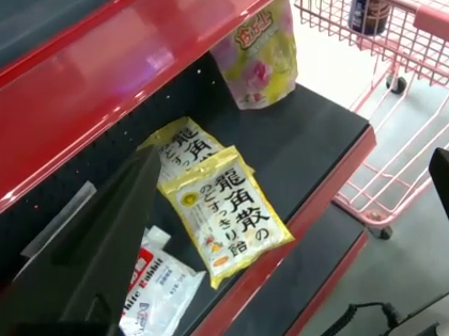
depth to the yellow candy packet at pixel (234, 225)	20.2 inches
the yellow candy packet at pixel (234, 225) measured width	4.8 inches
